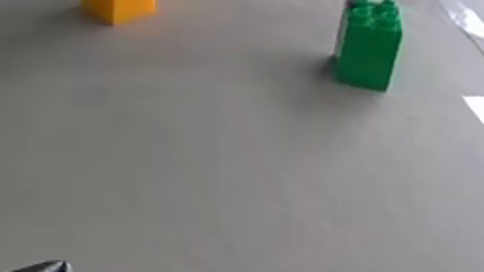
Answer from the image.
Give an estimate of the overall length of the green cube at pixel [368, 44].
=> about 0.044 m
For a 0.01 m opening, is the green cube at pixel [368, 44] narrow enough? Yes or no?
=> no
